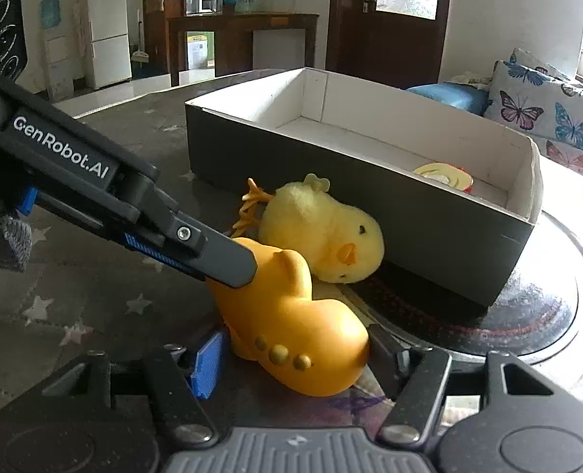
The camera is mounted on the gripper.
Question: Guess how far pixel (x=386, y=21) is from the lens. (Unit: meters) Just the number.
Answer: 2.073

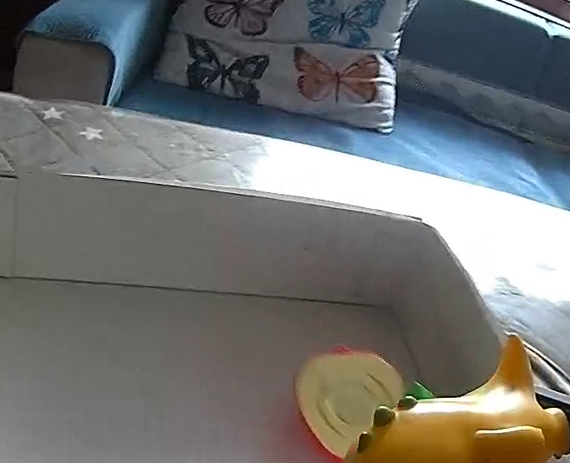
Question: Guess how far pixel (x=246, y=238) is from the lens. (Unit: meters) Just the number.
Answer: 0.354

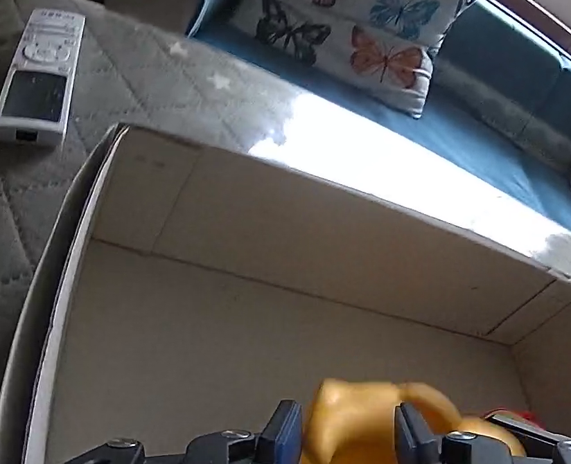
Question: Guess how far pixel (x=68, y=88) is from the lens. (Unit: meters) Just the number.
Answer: 0.296

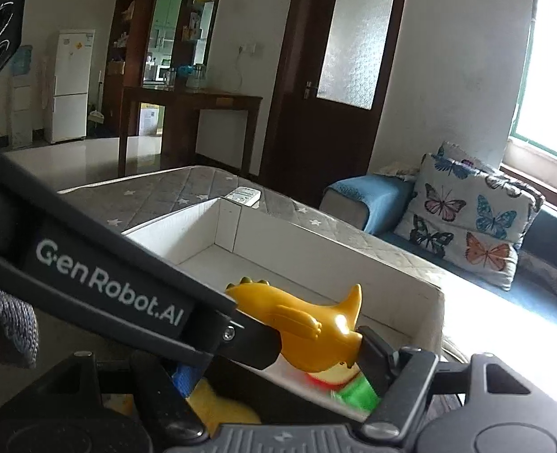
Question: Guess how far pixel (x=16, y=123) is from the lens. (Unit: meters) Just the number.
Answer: 3.049

